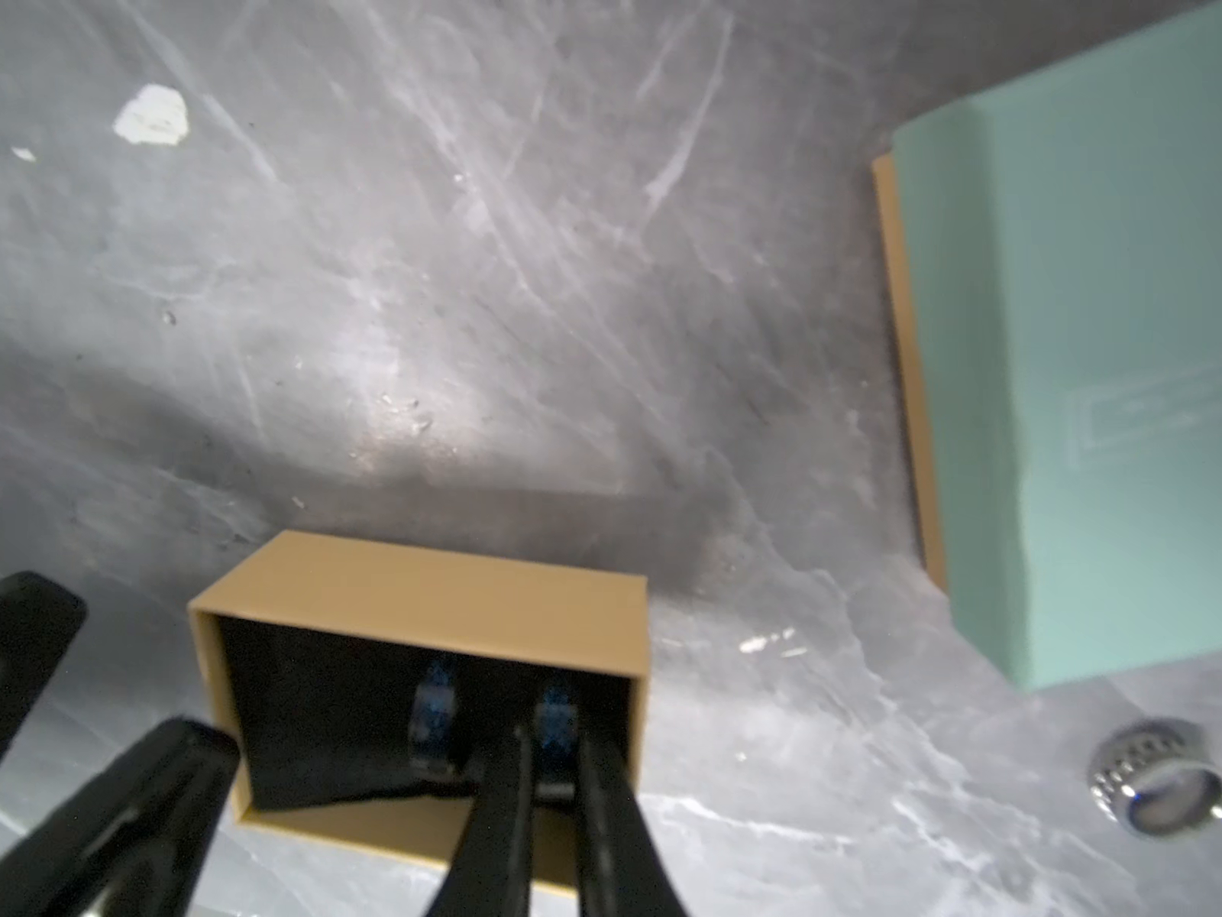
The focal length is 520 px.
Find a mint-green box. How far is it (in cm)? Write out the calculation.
Position in the image: (1095, 356)
Endpoints: (1062, 63), (1062, 682)
Apparent size = 682 - 63 = 619 px
True size ≈ 7.8 cm
Depth = focal length × true size / apparent size = 520 × 7.8 / 619 = 6.6 cm
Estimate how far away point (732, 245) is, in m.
0.088
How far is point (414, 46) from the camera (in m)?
0.082
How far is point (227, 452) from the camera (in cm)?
10.6
